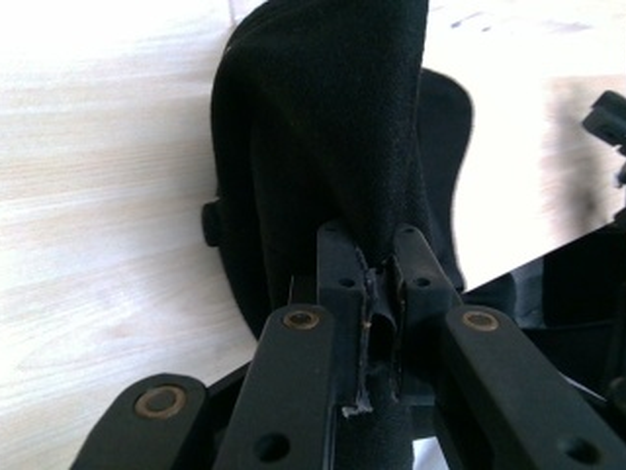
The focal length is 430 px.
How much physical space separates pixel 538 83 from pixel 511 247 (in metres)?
0.172

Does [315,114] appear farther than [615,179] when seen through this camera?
No

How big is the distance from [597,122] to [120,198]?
434 millimetres

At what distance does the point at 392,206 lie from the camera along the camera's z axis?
0.342 ft

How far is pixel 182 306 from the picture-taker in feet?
0.817

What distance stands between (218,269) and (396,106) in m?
0.183

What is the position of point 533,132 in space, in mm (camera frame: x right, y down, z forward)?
(228, -107, 429)

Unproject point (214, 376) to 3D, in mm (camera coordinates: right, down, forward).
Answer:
(-61, 88, 265)

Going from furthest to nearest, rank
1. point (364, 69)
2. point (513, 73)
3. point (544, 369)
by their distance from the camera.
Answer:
point (513, 73)
point (364, 69)
point (544, 369)

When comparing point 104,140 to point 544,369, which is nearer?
point 544,369

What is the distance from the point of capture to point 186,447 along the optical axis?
0.052 meters

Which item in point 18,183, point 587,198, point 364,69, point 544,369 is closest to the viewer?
point 544,369

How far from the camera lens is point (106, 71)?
0.215 metres

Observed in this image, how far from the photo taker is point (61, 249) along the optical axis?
213 millimetres

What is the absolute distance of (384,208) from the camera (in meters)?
0.103

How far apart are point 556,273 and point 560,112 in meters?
1.157

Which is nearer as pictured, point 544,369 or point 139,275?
point 544,369

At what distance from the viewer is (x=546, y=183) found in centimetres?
45.4

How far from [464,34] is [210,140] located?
0.808 ft

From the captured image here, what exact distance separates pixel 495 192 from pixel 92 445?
41.4cm

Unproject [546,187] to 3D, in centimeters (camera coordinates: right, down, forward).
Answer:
(25.7, -5.3, 45.5)

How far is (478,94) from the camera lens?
1.228 feet

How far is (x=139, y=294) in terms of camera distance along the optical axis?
0.235 m
